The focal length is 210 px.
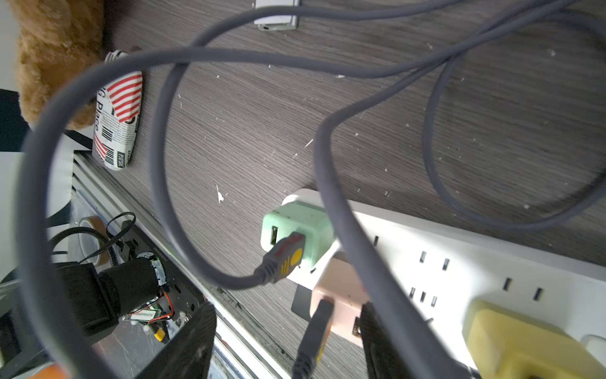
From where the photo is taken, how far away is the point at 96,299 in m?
0.248

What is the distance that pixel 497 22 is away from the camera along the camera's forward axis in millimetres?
124

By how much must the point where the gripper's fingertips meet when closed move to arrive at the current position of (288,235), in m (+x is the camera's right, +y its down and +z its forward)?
(-0.003, -0.025, 0.038)

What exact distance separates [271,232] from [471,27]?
17.1cm

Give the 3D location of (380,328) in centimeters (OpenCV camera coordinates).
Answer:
(3.1, 4.5, 7.4)

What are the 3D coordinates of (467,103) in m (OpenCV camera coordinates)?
(0.112, -0.052, 0.135)

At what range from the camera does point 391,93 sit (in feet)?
0.478

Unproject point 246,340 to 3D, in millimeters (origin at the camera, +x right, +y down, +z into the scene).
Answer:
(-58, 176, 268)

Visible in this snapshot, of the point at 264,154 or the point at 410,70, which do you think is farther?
the point at 264,154

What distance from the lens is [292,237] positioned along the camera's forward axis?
12.1 centimetres

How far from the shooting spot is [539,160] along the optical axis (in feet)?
0.408

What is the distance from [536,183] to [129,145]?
43.9 centimetres

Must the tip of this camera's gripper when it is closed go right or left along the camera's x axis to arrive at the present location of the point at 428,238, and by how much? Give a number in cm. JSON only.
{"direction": "right", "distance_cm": 8.4}

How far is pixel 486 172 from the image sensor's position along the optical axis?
136 millimetres

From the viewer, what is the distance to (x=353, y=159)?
17.4 cm

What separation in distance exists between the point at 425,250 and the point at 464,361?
68 mm

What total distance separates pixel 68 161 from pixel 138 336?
36.7 cm

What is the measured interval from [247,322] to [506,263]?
0.862 ft

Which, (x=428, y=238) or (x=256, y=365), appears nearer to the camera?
(x=428, y=238)

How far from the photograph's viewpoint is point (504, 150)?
0.131 meters

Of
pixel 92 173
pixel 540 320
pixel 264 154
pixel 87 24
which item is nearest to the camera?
pixel 540 320

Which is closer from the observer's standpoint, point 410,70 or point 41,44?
point 410,70

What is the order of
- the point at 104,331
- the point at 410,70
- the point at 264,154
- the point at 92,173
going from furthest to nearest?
the point at 92,173 → the point at 104,331 → the point at 264,154 → the point at 410,70

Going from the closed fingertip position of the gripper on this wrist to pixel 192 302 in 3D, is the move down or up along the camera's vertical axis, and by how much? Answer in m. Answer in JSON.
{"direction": "down", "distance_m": 0.090}

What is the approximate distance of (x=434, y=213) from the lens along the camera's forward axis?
5.98 inches

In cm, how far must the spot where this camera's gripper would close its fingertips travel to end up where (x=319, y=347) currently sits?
2.1

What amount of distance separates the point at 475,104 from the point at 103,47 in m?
0.481
